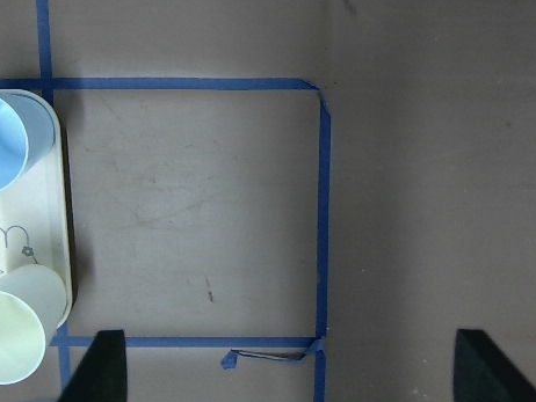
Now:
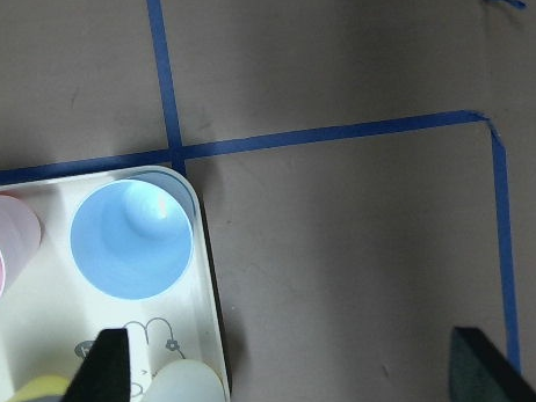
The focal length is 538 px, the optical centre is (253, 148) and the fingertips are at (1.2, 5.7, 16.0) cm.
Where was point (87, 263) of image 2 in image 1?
out of view
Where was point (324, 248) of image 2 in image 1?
[168, 183]
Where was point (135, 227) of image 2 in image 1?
[1, 140]
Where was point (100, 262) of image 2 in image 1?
out of view
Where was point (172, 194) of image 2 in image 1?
[22, 112]
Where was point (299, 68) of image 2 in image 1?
[161, 23]
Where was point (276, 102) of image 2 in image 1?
[138, 50]
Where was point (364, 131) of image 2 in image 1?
[213, 85]
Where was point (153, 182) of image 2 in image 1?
[7, 100]
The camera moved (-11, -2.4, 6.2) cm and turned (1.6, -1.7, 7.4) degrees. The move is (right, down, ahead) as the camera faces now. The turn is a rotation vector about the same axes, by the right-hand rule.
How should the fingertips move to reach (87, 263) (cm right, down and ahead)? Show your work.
Same point in image 1: out of view, so can't triangulate
Depth by eye: about 34.0 cm
Right of the camera = (x - centre x) * depth / focal length = (87 - 253) * 34.0 / 538 = -10.5 cm
Down from the camera = (y - centre y) * depth / focal length = (263 - 148) * 34.0 / 538 = 7.3 cm
Offset = (right, down, depth) - fingertips = (-10.5, 7.3, 34.0) - (1.2, 5.7, 16.0) = (-11.7, 1.6, 18.0) cm
Between the fingers? no
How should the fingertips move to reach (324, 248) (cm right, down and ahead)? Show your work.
Same point in image 1: (168, 183)
Lens distortion: small
With the camera's turn undone = (168, 183) rotated by (-1.6, 1.7, -7.4) degrees = (190, 208)
Shift in x = 190 - 324 = -134 px
Pixels from centre = 190 - 253 = -63 px
Depth = (focal length * move right - pixels from centre * move ahead) / shift = (538 * (-11) - (-63) * 6.2) / (-134) = (-5918 - (-390.6)) / (-134) = -5527.4 / (-134) = 41.2 cm
Right of the camera = (x - centre x) * depth / focal length = (324 - 253) * 41.2 / 538 = 5.4 cm
Down from the camera = (y - centre y) * depth / focal length = (248 - 148) * 41.2 / 538 = 7.7 cm
Offset = (right, down, depth) - fingertips = (5.4, 7.7, 41.2) - (1.2, 5.7, 16.0) = (4.2, 2.0, 25.2) cm
Between the fingers? no
